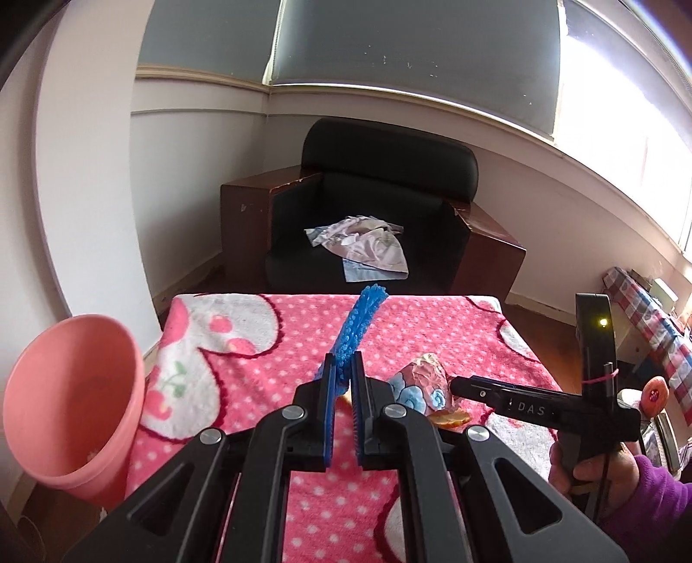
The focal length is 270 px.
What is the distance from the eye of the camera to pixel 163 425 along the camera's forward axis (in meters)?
0.177

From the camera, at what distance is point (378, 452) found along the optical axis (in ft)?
0.214

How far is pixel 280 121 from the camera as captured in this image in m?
1.260

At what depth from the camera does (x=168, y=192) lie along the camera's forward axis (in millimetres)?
848

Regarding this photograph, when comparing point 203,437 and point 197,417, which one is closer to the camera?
point 203,437

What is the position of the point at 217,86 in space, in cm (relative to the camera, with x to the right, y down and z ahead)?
(-54.2, -88.8, 78.5)

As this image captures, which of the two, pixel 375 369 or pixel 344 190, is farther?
pixel 344 190

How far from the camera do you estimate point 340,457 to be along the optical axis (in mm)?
197

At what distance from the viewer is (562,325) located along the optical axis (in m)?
1.346

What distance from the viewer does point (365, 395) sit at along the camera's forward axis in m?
0.086

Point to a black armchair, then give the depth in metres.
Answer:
(381, 208), 1.089 metres

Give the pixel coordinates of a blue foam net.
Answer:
(358, 326)

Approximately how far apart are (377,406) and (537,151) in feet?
4.900

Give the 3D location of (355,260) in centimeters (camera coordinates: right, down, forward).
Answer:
(3.3, -9.9, 78.8)

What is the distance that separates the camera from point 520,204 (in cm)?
112.4

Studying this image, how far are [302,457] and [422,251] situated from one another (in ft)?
3.047

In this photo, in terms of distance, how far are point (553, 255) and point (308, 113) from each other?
159.0 centimetres

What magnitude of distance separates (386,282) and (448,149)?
76.5 cm

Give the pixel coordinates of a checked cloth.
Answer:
(649, 321)

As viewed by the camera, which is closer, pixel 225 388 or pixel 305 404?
pixel 305 404

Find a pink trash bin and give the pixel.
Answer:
(72, 403)
